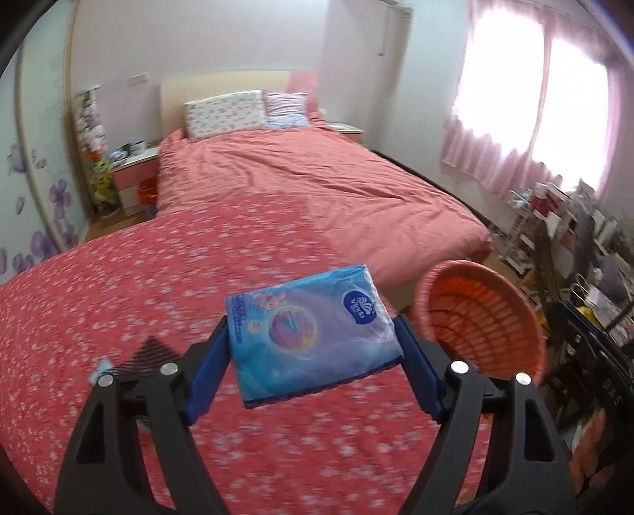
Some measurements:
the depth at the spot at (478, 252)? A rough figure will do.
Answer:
Looks like 105 cm.
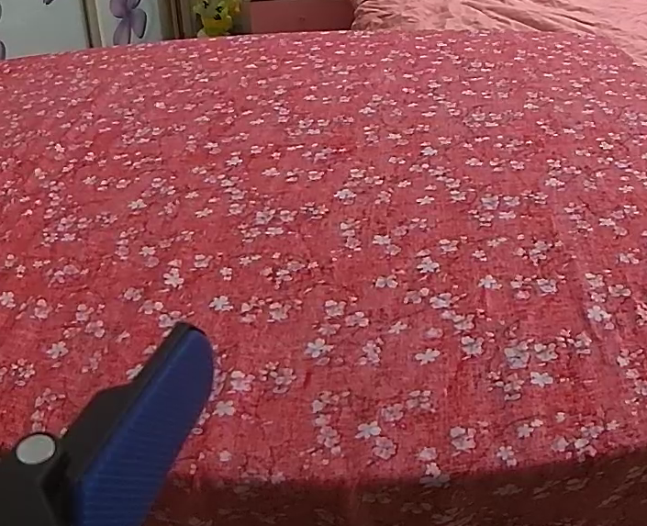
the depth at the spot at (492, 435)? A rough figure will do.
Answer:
Looks like 22 cm.
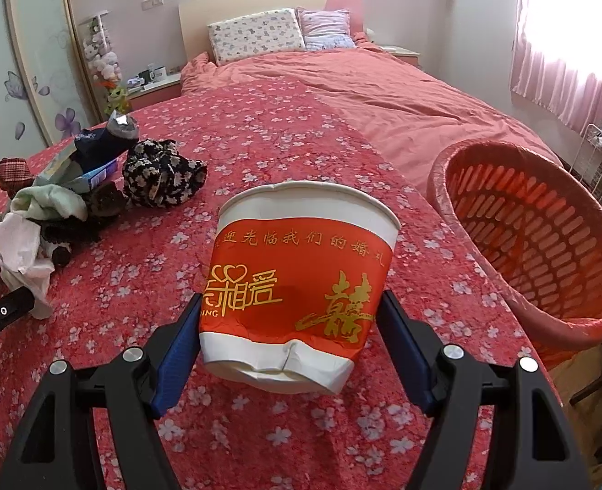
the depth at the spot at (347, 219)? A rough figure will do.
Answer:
Looks like 11 cm.
